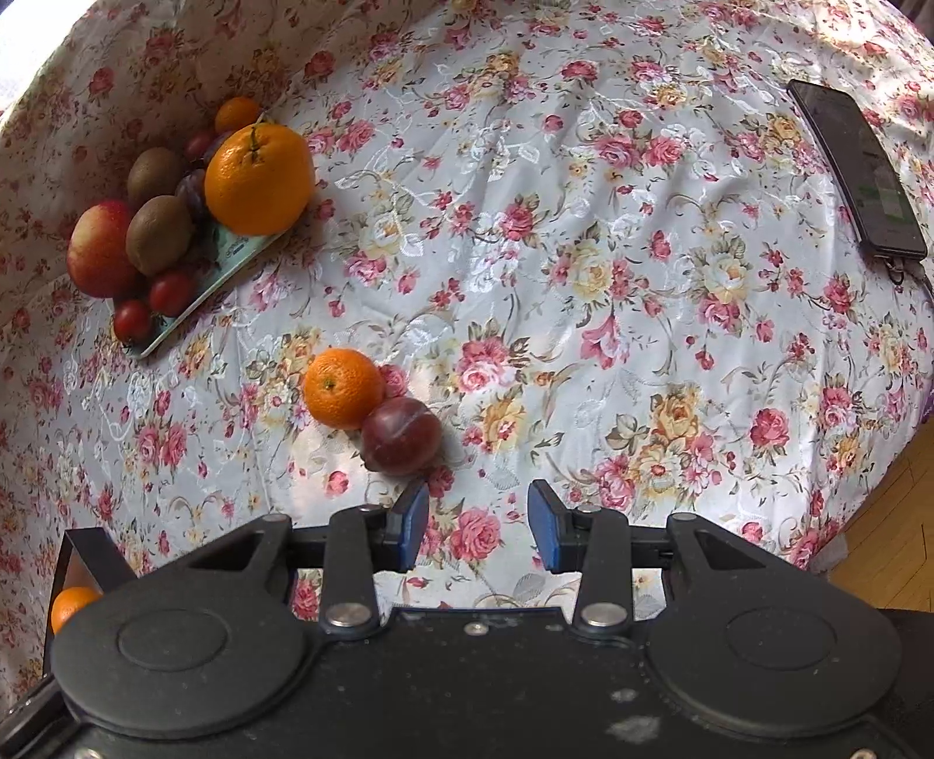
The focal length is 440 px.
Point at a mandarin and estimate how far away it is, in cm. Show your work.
Location: (342, 380)
Opposite edges: (315, 419), (367, 357)
Span in the image = sqrt((367 - 315)^2 + (419 - 357)^2) = 81 px
True span: about 3.9 cm
Depth = focal length * true span / span in the image = 440 * 3.9 / 81 = 21.2 cm
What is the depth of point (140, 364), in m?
0.248
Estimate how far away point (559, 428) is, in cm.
20.7
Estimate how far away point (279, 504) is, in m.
0.216
